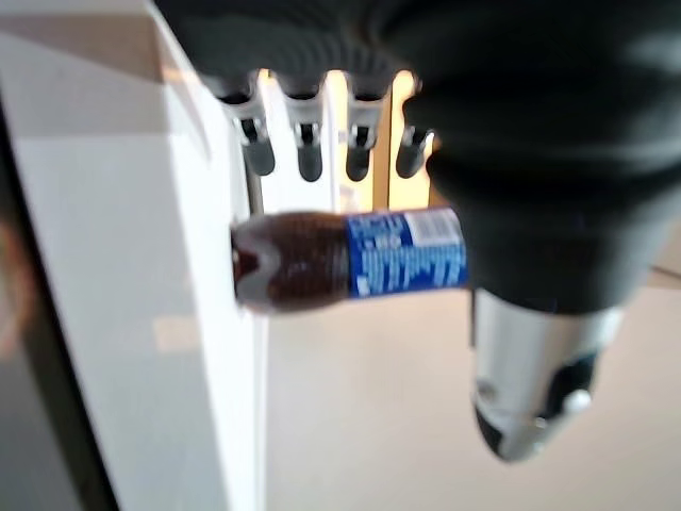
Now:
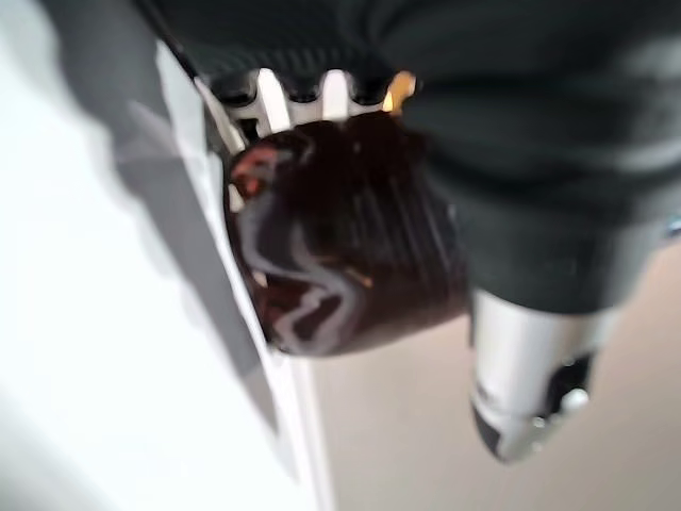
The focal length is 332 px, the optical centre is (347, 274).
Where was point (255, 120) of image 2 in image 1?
on the gripper
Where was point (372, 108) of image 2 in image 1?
on the gripper
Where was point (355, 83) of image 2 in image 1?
on the gripper
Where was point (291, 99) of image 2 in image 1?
on the gripper
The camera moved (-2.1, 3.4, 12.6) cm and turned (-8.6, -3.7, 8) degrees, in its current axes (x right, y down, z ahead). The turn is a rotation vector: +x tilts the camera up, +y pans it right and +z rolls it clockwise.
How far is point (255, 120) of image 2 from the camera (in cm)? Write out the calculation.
Match in image 1: it moves with the camera, so can't triangulate
Estimated depth ≈ 12.4 cm
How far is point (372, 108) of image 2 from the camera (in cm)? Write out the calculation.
Match in image 1: it moves with the camera, so can't triangulate
Estimated depth ≈ 12.1 cm
